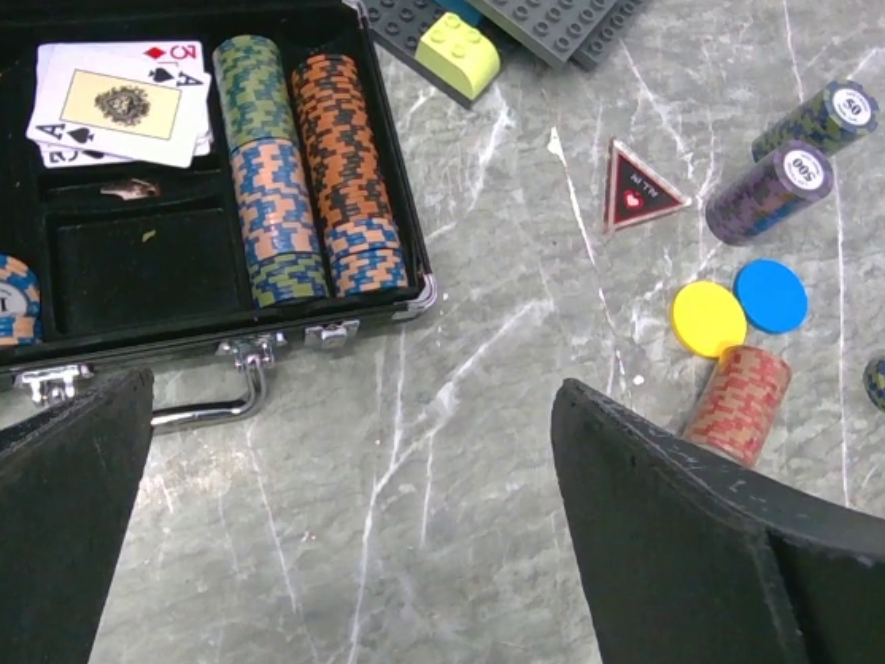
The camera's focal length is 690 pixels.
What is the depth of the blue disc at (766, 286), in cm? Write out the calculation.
Real span ≈ 5.1 cm
Endpoints: (753, 261), (791, 331)
Span in the image = √((791 - 753)² + (331 - 261)²) = 80 px
Depth = focal length · real span / span in the image = 690 · 5.1 / 80 = 44.0 cm
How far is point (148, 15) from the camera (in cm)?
39.1
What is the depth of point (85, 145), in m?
0.37
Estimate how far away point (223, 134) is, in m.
0.40
